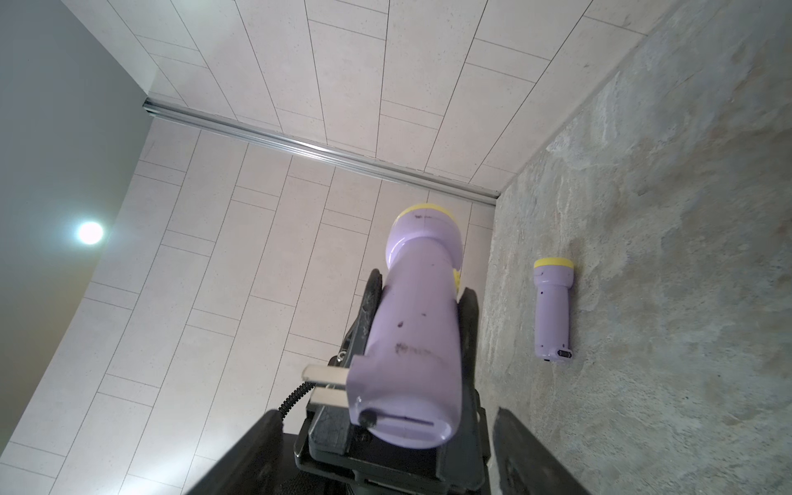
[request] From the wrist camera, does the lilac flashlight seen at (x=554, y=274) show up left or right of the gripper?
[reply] right
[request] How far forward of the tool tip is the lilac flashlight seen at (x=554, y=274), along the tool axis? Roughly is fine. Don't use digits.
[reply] twenty-six centimetres
